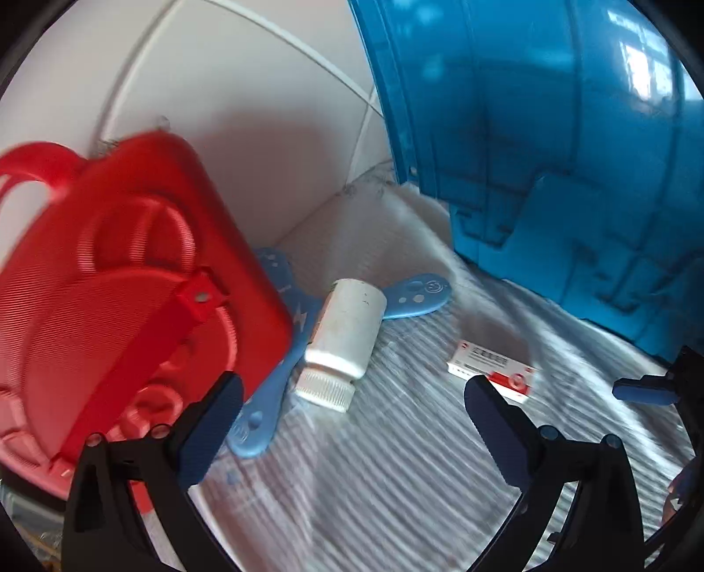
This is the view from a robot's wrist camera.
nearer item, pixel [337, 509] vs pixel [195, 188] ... pixel [195, 188]
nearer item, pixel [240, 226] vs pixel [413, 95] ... pixel [413, 95]
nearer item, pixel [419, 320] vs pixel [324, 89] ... pixel [419, 320]
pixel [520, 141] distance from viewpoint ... 11.0 cm
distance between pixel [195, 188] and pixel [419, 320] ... 20.8 cm
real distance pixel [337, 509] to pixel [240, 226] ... 33.4 cm
